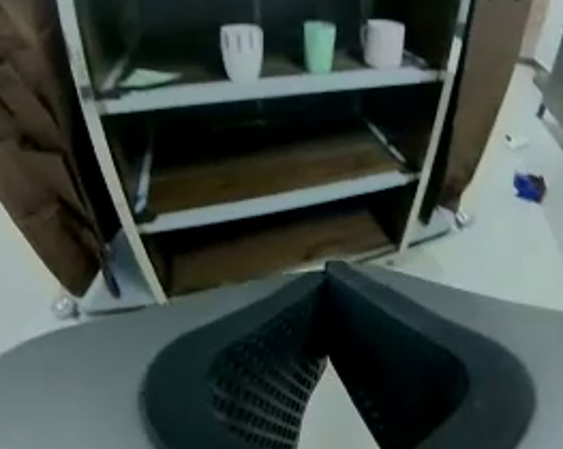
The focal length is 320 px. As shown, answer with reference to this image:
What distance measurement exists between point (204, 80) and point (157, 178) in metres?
0.352

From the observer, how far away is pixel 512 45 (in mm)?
620

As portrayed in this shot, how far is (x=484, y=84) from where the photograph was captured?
0.688 m

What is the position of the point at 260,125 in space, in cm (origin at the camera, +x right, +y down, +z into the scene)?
(-7.4, -31.6, 101.5)

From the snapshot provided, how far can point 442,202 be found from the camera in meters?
0.994

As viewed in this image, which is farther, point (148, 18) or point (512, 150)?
point (512, 150)

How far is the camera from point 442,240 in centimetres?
118.4

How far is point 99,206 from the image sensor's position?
0.701 metres

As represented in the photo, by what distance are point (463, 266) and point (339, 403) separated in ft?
2.088

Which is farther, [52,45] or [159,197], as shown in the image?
[159,197]

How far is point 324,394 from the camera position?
87.9cm

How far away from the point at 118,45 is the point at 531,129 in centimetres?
239.7

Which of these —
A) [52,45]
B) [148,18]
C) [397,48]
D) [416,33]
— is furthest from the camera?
[148,18]

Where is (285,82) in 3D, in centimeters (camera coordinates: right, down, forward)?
(0.4, -26.7, 57.4)

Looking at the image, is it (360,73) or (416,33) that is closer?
(360,73)

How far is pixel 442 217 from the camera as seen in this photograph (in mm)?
1100

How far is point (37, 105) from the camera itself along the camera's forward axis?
47.7cm

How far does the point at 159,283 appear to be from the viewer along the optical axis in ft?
2.805

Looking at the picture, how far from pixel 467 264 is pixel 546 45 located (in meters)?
3.252

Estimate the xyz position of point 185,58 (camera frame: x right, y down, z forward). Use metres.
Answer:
(-0.230, -0.362, 0.659)

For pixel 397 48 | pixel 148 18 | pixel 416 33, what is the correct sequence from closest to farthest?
pixel 397 48, pixel 416 33, pixel 148 18

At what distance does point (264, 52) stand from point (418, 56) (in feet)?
1.286

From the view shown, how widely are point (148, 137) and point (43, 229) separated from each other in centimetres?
41.5
